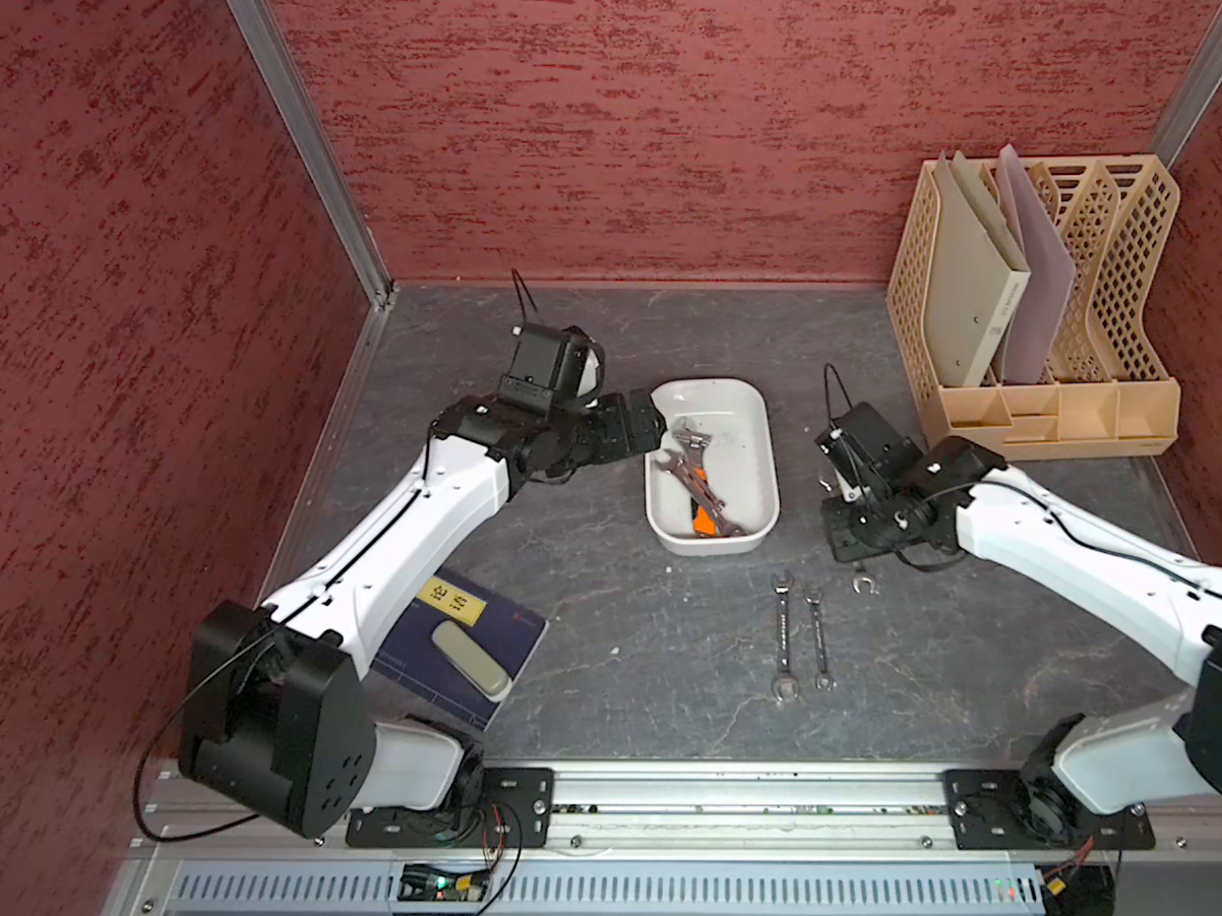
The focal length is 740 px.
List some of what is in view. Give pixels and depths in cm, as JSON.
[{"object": "long silver combination wrench", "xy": [784, 687], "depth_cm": 83.1}, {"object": "beige plastic file organizer", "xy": [1105, 386], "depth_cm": 100.8}, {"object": "purple file folder", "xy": [1030, 344], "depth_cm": 100.8}, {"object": "beige file folder", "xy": [978, 289], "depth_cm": 86.5}]
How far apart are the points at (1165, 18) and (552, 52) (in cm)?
77.2
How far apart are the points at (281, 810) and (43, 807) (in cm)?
40.6
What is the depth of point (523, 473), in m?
0.60
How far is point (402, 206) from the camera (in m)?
1.15
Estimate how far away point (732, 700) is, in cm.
82.5
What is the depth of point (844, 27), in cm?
92.0
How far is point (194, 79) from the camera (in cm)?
81.8
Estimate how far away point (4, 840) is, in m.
0.60
